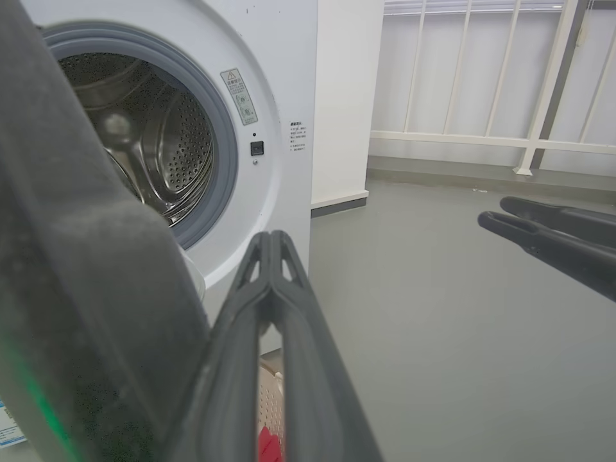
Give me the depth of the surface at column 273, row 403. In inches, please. about 20.4 in
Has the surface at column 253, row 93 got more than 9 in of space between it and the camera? yes
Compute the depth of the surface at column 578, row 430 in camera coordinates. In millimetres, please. about 608 mm
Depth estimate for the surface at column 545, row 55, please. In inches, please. about 57.3 in
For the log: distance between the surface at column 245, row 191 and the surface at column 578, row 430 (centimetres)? about 75.3 cm
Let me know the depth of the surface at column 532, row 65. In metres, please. about 1.496 m
